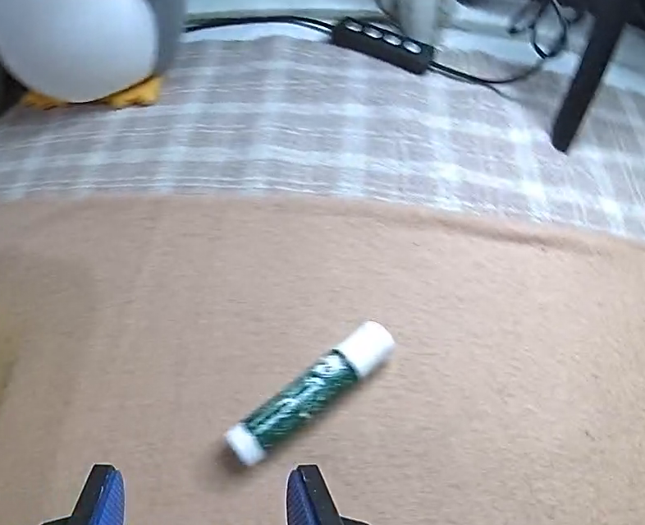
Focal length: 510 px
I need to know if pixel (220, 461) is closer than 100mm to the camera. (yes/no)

no

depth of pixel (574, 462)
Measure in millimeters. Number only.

175

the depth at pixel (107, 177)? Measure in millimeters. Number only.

265

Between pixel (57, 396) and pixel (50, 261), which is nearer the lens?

pixel (57, 396)

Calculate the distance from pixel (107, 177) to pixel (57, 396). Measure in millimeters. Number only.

131

